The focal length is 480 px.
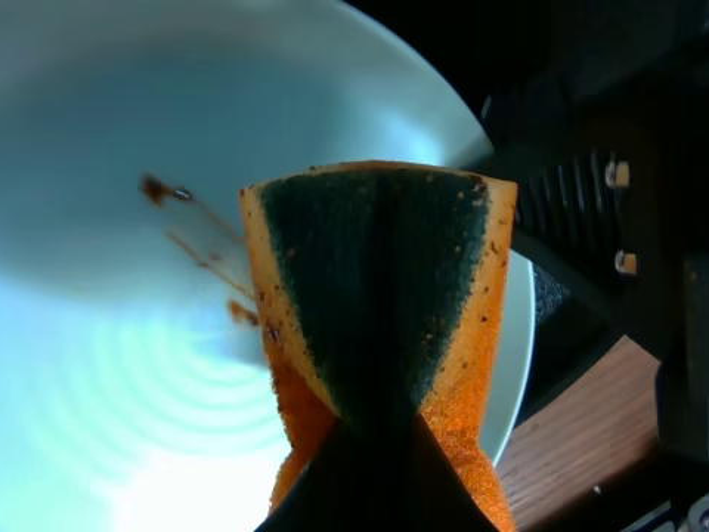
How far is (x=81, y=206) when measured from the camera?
0.445 feet

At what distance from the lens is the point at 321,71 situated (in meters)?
0.139

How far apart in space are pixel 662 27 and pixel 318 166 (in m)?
0.137

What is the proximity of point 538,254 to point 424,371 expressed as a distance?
66mm

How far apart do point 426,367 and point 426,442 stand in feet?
0.040

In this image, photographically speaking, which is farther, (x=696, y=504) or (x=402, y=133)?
(x=696, y=504)

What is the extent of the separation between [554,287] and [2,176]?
0.600 feet

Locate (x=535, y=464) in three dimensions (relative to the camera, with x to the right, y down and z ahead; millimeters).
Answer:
(84, 92, 218)

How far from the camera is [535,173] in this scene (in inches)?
4.81

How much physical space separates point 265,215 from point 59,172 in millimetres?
81

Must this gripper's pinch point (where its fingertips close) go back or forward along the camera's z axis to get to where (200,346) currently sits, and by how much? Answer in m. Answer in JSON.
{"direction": "forward", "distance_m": 0.062}

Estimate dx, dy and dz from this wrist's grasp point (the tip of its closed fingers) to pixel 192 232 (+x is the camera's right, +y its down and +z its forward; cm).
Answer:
(-5.2, -4.4, 5.0)

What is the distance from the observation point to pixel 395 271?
0.081m

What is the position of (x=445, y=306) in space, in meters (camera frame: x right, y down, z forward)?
(0.016, 0.007, 0.082)

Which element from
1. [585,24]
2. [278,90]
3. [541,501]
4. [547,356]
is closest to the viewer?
[278,90]

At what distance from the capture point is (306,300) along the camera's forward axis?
0.081m

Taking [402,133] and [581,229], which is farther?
[402,133]

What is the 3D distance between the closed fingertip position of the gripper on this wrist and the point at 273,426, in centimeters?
8.7

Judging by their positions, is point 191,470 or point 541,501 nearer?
point 191,470

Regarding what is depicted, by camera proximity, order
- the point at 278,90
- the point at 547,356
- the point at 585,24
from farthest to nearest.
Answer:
the point at 547,356 > the point at 585,24 > the point at 278,90

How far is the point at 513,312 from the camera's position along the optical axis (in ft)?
0.548

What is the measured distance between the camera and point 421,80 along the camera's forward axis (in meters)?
0.143

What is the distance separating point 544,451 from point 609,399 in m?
0.039

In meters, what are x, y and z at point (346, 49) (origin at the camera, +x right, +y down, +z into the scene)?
(-0.002, -0.062, 0.136)

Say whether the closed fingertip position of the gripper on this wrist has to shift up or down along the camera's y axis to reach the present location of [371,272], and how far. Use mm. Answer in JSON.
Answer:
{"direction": "up", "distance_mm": 33}

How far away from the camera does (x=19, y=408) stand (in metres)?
0.147

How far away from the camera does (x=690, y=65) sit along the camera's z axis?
3.05 inches
